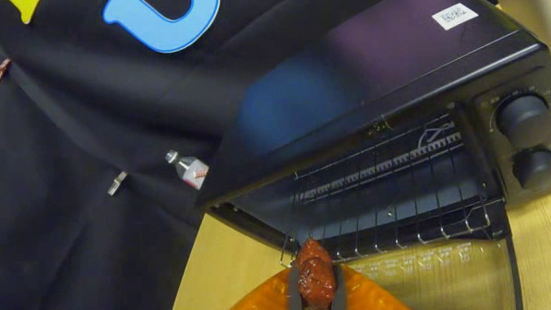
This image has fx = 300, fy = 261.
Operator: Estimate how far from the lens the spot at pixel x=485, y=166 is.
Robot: 19.1 cm, roughly.
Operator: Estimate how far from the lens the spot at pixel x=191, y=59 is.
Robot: 79.9 cm, roughly.
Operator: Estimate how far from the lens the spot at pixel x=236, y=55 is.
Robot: 76.9 cm, roughly.
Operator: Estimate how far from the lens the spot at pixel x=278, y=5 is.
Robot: 64.5 cm, roughly.
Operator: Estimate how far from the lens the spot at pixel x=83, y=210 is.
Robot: 103.6 cm, roughly.
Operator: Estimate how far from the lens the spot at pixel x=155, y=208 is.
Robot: 116.7 cm, roughly.
